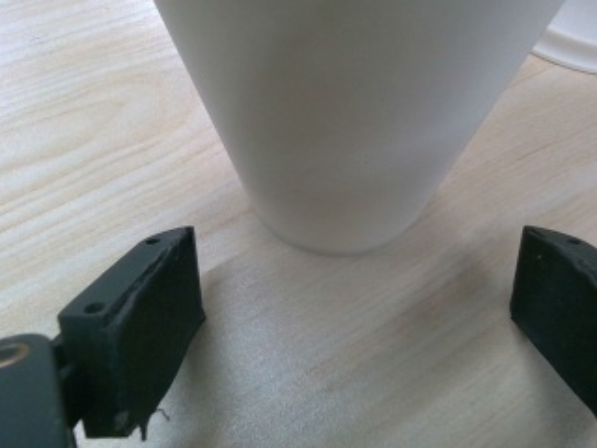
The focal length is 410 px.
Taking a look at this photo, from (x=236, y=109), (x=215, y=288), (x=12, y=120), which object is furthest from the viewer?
(x=12, y=120)

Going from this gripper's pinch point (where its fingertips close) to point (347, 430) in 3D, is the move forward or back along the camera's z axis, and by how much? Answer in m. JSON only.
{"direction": "back", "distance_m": 0.020}

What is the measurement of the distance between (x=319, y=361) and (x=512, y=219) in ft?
0.233

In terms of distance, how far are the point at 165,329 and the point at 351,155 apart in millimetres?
46

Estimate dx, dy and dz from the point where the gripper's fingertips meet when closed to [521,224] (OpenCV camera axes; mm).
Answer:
(52, -7, 5)

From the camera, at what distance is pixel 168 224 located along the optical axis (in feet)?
0.399

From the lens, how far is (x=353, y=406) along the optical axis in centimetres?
9.5

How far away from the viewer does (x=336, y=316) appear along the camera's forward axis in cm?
10.6

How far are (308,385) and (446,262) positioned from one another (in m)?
0.051

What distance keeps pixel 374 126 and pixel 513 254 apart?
7.6 cm

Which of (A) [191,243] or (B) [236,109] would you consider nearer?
(B) [236,109]

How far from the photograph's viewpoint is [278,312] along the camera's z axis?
0.107 metres

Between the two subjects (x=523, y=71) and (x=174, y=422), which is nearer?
(x=174, y=422)

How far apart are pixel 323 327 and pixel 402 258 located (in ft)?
0.098

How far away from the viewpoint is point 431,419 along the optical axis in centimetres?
9.3

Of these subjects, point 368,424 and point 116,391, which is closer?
point 116,391

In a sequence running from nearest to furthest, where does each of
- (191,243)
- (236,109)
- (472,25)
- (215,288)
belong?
(472,25) < (236,109) < (191,243) < (215,288)

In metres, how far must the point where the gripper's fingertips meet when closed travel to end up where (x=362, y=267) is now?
0.006

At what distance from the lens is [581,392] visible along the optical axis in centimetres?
6.9

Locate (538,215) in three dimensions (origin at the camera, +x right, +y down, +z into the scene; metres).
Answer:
(0.073, -0.003, 0.119)

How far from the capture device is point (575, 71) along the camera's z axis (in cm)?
15.0

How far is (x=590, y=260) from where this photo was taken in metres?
0.069

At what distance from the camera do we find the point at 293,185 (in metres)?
0.082

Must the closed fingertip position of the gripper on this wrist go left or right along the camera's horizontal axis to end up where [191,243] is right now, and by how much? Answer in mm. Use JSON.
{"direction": "left", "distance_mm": 38}

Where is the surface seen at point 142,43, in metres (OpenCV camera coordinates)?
(-0.062, -0.071, 0.163)

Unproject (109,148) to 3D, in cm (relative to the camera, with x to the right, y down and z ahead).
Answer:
(-6.2, -2.5, 13.6)

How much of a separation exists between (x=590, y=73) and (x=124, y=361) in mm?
181
